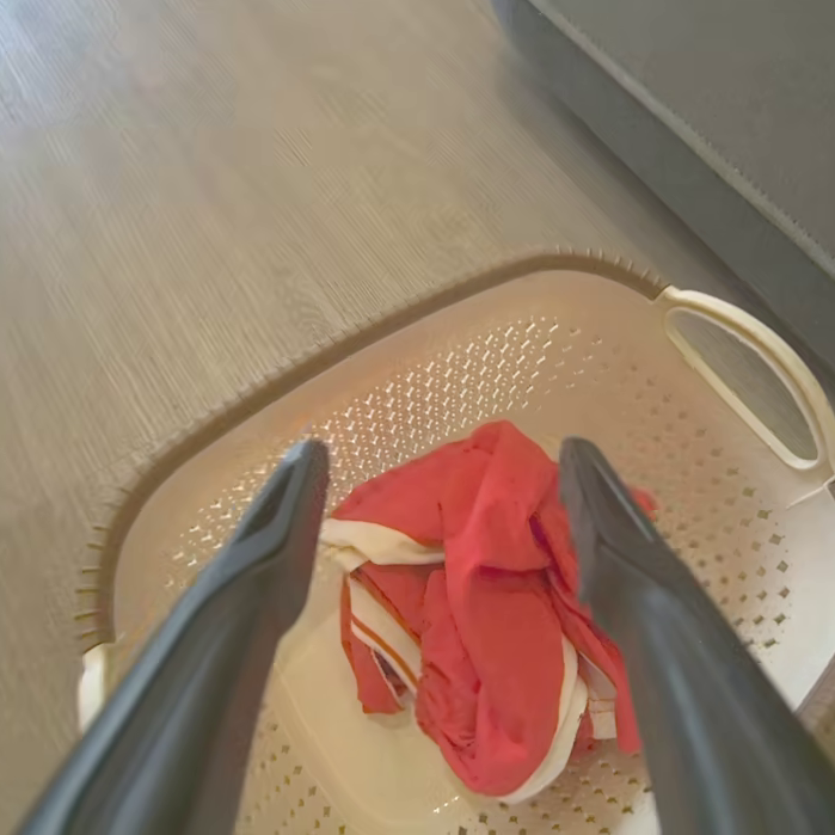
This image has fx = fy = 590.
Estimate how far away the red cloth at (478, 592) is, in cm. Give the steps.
True span ≈ 14.5 cm
Edges: (431, 453), (538, 765)
Apparent span = √((538 − 431)² + (765 − 453)²) = 330 px
Depth = focal length × true span ÷ apparent span = 590 × 14.5 ÷ 330 = 25.9 cm
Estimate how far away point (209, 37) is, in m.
0.542
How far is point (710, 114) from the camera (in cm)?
36.7
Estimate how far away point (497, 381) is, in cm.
35.7
